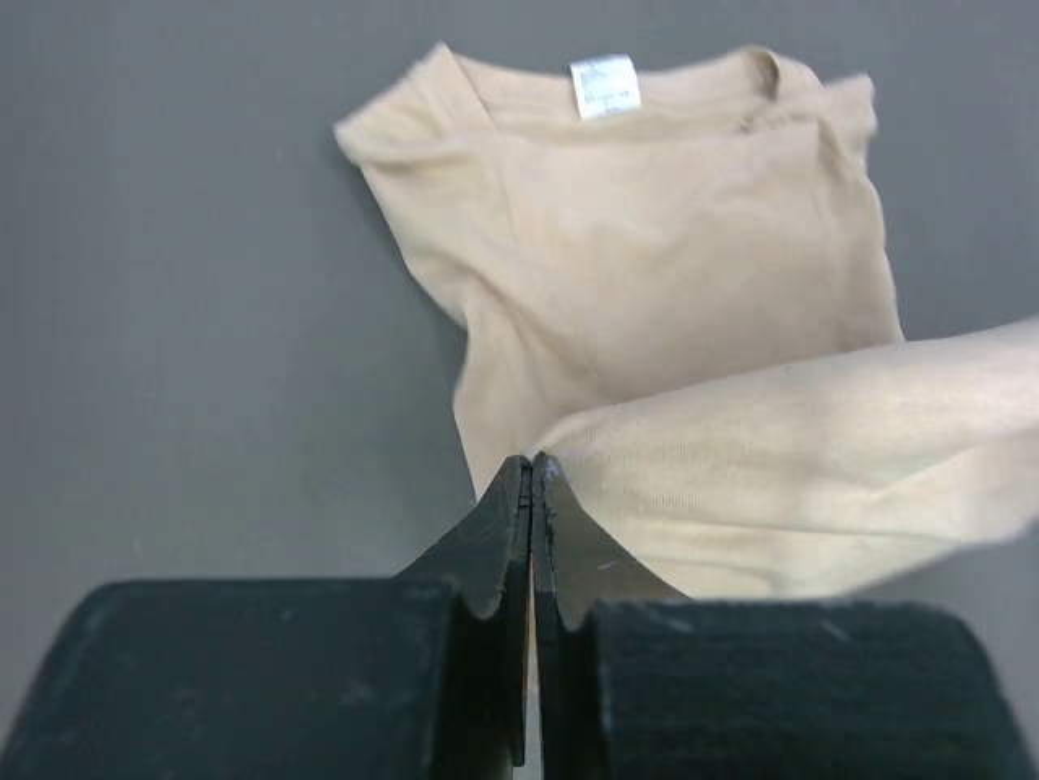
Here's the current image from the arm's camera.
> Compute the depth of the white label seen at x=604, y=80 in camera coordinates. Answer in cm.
29.9
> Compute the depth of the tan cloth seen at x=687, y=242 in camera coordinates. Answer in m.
0.293
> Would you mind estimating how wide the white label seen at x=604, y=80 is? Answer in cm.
3.0
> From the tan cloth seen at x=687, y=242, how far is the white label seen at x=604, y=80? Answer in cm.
8.7
